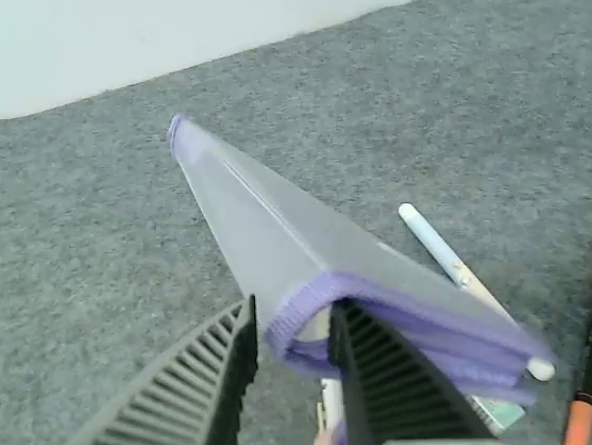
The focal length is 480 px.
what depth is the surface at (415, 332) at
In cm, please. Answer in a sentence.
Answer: From the lens, the surface at (415, 332) is about 14.6 cm away.
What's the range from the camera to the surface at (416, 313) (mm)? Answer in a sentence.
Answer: The camera sees the surface at (416, 313) at a depth of 141 mm.
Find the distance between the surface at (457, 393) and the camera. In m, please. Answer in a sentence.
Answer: The distance between the lens and the surface at (457, 393) is 0.088 m.
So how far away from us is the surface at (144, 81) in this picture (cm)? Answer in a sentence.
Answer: From where the picture was taken, the surface at (144, 81) is about 49.1 cm away.
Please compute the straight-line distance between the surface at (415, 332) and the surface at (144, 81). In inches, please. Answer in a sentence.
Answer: As the crow flies, the surface at (415, 332) to the surface at (144, 81) is 17.0 in.
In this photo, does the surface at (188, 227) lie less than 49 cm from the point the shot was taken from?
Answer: yes
